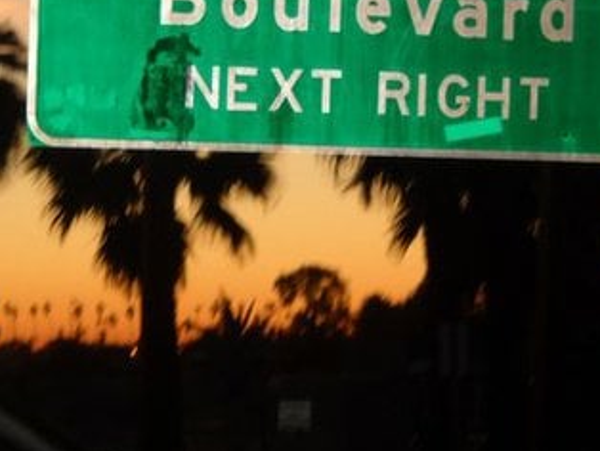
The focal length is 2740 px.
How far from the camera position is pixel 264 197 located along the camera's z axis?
39.5m

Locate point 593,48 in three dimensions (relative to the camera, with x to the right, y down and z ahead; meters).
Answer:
(1.44, -0.87, 13.44)

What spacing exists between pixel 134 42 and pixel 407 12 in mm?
1324

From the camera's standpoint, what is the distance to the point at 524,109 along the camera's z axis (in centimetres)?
1333

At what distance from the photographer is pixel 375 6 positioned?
13152 mm

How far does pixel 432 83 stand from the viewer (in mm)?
13163

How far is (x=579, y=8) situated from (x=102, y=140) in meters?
2.44

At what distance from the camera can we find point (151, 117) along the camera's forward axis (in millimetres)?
12899

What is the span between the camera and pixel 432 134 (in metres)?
13.1

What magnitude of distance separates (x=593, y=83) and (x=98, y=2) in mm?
2465

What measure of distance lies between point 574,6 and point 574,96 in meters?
0.44

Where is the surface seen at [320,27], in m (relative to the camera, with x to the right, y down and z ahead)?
(0.10, -0.95, 13.15)

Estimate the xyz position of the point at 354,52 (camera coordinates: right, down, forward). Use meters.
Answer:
(0.26, -0.83, 13.17)

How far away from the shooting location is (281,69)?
516 inches

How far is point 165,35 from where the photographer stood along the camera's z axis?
13.0 metres

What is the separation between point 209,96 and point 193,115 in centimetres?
12

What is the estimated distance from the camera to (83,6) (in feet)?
42.5

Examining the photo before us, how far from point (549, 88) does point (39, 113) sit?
97.9 inches
